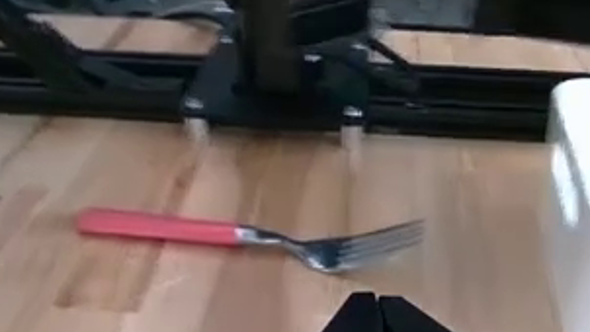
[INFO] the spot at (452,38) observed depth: 580mm.
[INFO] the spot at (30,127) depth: 458mm.
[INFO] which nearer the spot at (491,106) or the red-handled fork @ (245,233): The red-handled fork @ (245,233).
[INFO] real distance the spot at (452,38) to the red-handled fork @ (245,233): 328mm.
